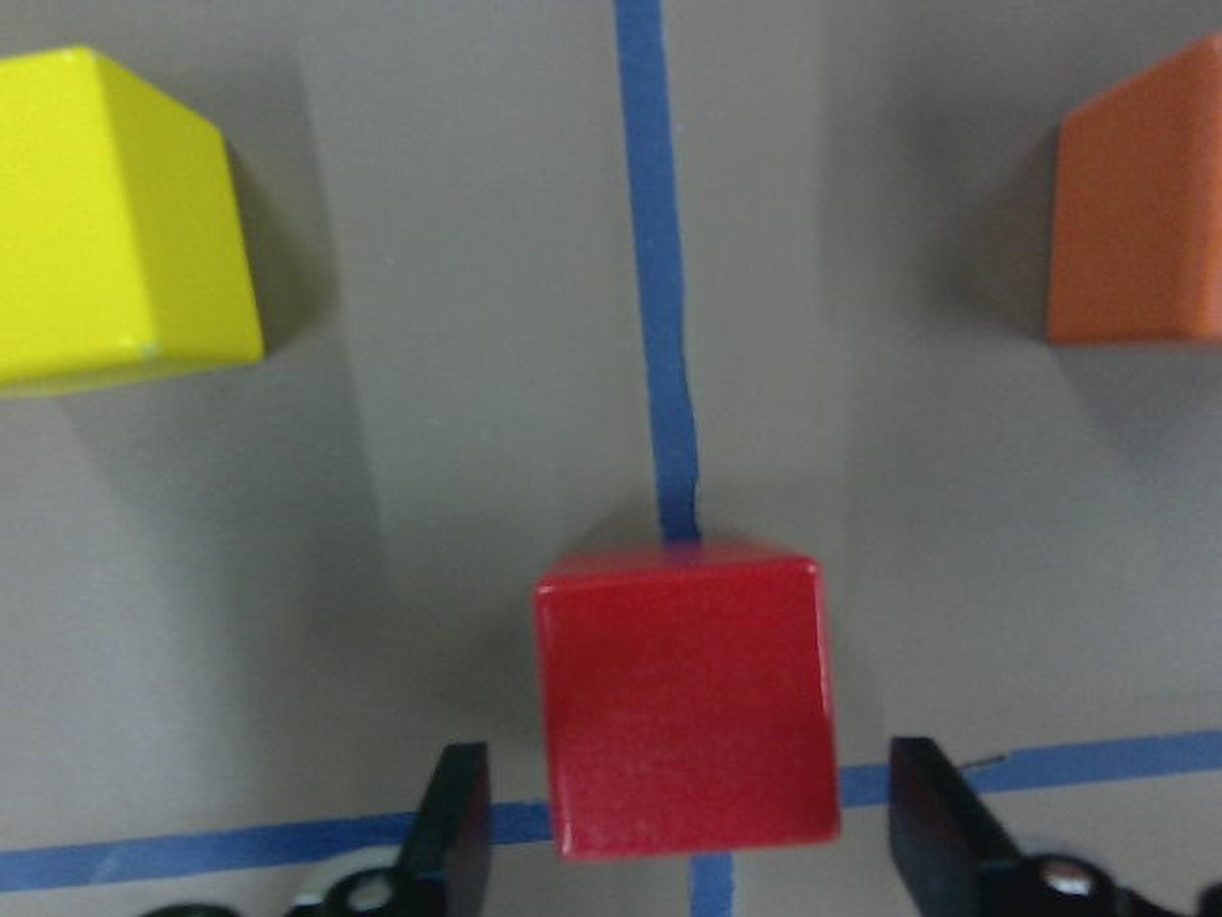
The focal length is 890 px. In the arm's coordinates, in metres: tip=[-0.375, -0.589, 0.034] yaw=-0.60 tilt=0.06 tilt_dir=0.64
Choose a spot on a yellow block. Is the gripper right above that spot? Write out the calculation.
Yellow block: at (125, 276)
Going straight down, the gripper lands at: (684, 779)
Error right in the image ≈ -0.090 m
Error up in the image ≈ 0.090 m
Image right, in the arm's axes = (cos(yaw), sin(yaw)) = (cos(-0.60), sin(-0.60)) = (0.825, -0.565)
Image up, in the arm's axes = (-sin(yaw), cos(yaw)) = (0.565, 0.825)
Move = error right × image right + error up × image up = -0.090 × (0.825, -0.565) + 0.090 × (0.565, 0.825) = (-0.023, 0.125) m
Target = tip + move = (-0.375, -0.589) + (-0.023, 0.125) = (-0.398, -0.464) m
Distance to move = √((-0.023)² + 0.125²) = 0.127 m
Lined up (within 0.02 m)? 0.127 ≥ 0.02, so no
